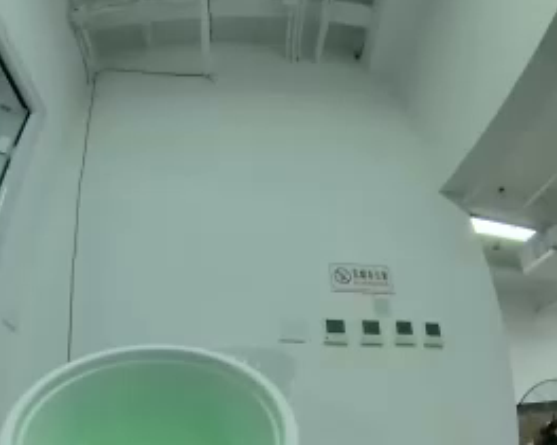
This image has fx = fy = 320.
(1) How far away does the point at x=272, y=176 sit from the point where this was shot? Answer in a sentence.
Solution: The point at x=272, y=176 has a depth from the camera of 1.57 metres.
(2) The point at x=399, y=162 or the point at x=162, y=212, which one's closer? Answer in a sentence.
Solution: Comparing the point at x=162, y=212 and the point at x=399, y=162, the smaller distance from the camera belongs to the point at x=162, y=212.
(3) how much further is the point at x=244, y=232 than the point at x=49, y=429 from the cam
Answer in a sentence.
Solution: The distance from the camera to the point at x=244, y=232 minus the distance to the point at x=49, y=429 comes out to 1.28 metres.
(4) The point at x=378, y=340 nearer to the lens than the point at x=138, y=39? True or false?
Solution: true
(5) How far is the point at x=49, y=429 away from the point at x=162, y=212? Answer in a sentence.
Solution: Going straight from the point at x=49, y=429 to the point at x=162, y=212 covers 1.32 metres.
